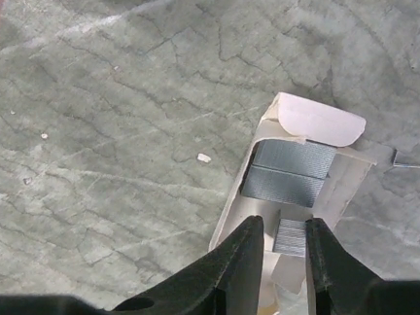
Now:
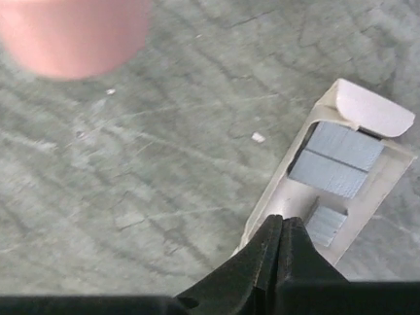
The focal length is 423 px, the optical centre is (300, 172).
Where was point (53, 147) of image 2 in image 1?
[5, 197]
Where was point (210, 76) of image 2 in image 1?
[138, 105]
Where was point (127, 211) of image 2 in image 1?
[94, 246]
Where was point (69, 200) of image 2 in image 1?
[34, 244]
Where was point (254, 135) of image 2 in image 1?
[199, 156]
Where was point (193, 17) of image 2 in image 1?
[105, 50]
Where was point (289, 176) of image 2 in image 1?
[243, 194]
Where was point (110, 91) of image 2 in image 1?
[44, 136]
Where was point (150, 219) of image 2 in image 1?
[118, 251]
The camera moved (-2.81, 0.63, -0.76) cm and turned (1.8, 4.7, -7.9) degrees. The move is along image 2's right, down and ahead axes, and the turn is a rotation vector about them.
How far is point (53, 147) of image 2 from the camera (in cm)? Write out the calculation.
Match in image 1: (5, 197)
Lens distortion: small
Without the rotation = (5, 197) rotated by (-1.8, -4.7, 7.9) degrees = (-52, 166)
Shift in x = -52 - 53 = -105 px
Pixels from centre = -52 - 300 = -352 px
Depth = (focal length · move right - pixels from centre · move ahead) / shift = (423 · (-2.81) - (-352) · (-0.76)) / (-105) = (-1188.63 - 267.52) / (-105) = -1456.15 / (-105) = 13.9 cm
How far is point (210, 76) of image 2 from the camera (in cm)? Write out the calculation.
Match in image 1: (138, 105)
Lens distortion: small
Without the rotation = (138, 105) rotated by (-1.8, -4.7, 7.9) degrees = (108, 92)
Shift in x = 108 - 210 = -102 px
Pixels from centre = 108 - 300 = -192 px
Depth = (focal length · move right - pixels from centre · move ahead) / shift = (423 · (-2.81) - (-192) · (-0.76)) / (-102) = (-1188.63 - 145.92) / (-102) = -1334.55 / (-102) = 13.1 cm
